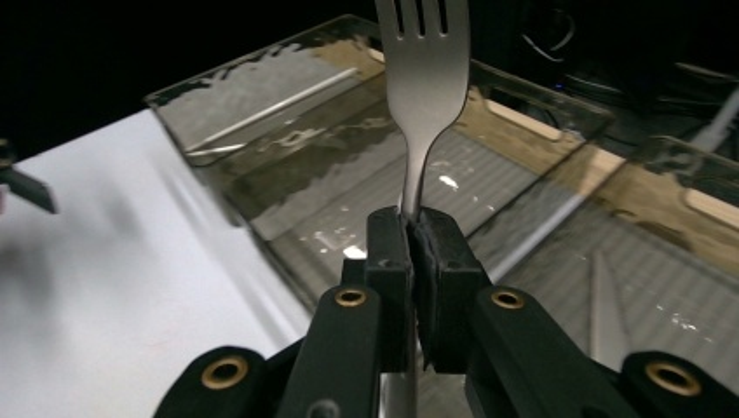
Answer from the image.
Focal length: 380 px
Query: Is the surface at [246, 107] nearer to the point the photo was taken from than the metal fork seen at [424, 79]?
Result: no
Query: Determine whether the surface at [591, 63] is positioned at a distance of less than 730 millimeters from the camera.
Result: no
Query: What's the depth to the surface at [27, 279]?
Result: It's 339 millimeters away.
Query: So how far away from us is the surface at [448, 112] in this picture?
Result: That's 104 millimeters.
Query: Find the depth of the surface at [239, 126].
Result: Somewhere near 455 millimeters.
